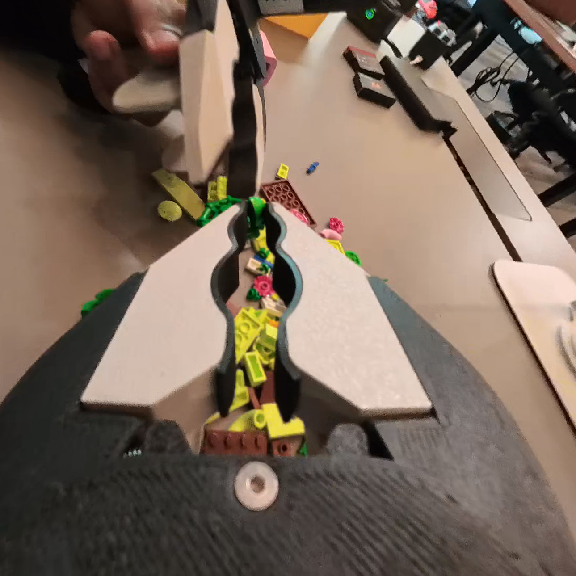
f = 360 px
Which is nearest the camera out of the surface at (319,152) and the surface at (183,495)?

surface at (183,495)

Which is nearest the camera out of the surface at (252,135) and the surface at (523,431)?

surface at (252,135)

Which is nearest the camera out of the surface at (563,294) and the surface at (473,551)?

surface at (473,551)

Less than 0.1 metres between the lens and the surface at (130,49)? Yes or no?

No.

